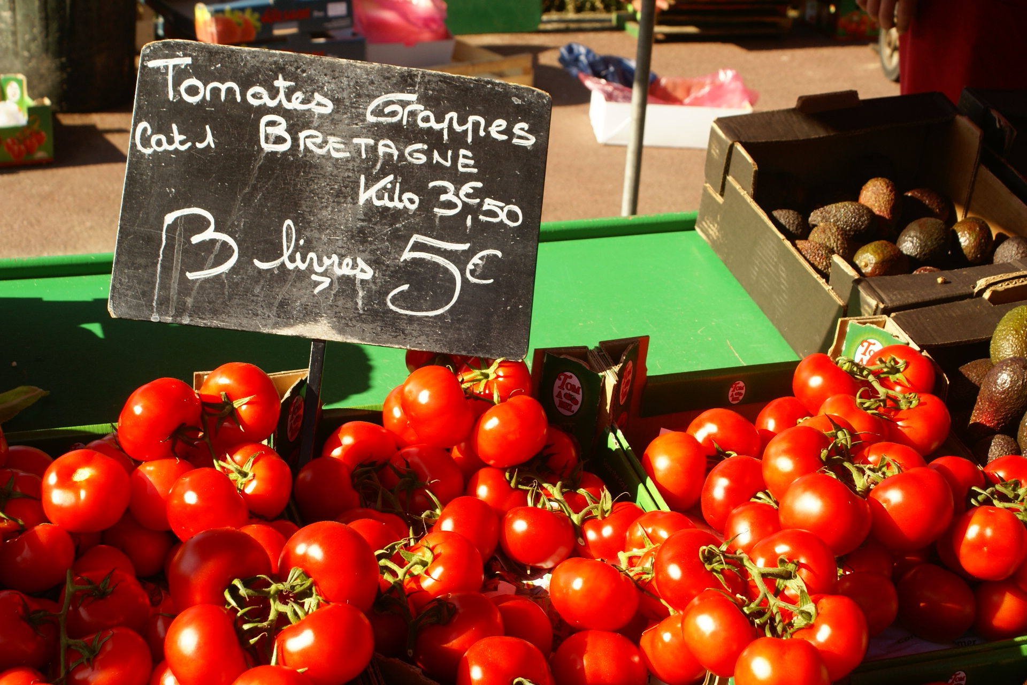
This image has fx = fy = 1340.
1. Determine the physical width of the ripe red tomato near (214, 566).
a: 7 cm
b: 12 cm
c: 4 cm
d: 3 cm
a
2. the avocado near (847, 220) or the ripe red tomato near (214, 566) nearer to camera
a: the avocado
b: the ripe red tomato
b
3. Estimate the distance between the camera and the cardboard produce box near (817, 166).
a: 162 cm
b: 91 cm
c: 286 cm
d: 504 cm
a
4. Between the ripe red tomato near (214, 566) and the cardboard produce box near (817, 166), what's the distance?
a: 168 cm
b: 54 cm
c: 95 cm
c
